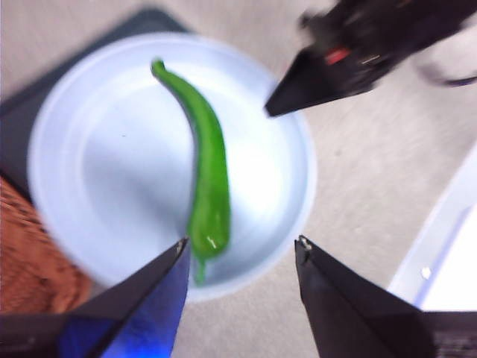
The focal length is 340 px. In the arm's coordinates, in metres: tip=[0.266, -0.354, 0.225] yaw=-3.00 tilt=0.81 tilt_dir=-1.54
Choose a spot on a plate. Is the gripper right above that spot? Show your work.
Plate: at (112, 172)
Spot straight below the gripper: (220, 302)
Gap right in the image ≈ -0.093 m
Gap up in the image ≈ 0.092 m
Image right, in the arm's axes = (cos(yaw), sin(yaw)) = (cos(-3.00), sin(-3.00)) = (-0.990, -0.141)
Image up, in the arm's axes = (-sin(yaw), cos(yaw)) = (0.141, -0.990)
Move = gap right × image right + gap up × image up = -0.093 × (-0.990, -0.141) + 0.092 × (0.141, -0.990) = (0.105, -0.078) m
Goal = tip + move = (0.266, -0.354) + (0.105, -0.078) = (0.371, -0.432) m
Length of the move = √(0.105² + (-0.078)²) = 0.131 m
Lined up (within 0.02 m)? 0.131 ≥ 0.02, so no
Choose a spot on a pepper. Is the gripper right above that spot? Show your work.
Pepper: at (209, 172)
Spot straight below the gripper: (220, 302)
Gap right in the image ≈ -0.015 m
Gap up in the image ≈ 0.086 m
Image right, in the arm's axes = (cos(yaw), sin(yaw)) = (cos(-3.00), sin(-3.00)) = (-0.990, -0.141)
Image up, in the arm's axes = (-sin(yaw), cos(yaw)) = (0.141, -0.990)
Move = gap right × image right + gap up × image up = -0.015 × (-0.990, -0.141) + 0.086 × (0.141, -0.990) = (0.027, -0.083) m
Goal = tip + move = (0.266, -0.354) + (0.027, -0.083) = (0.293, -0.437) m
Length of the move = √(0.027² + (-0.083)²) = 0.087 m
Lined up (within 0.02 m)? 0.087 ≥ 0.02, so no
